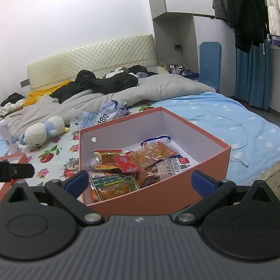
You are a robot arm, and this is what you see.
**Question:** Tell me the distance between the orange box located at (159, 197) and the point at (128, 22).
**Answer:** 2283 mm

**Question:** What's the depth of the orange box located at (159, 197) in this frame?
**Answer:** 261 mm

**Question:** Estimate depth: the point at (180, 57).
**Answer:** 2074 mm

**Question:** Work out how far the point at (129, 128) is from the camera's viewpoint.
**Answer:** 564 mm

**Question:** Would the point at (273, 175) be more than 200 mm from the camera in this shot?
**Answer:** yes

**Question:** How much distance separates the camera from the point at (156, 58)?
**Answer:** 2010 mm

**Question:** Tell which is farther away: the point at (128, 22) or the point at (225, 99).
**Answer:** the point at (128, 22)

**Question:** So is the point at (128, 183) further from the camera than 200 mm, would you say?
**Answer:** yes

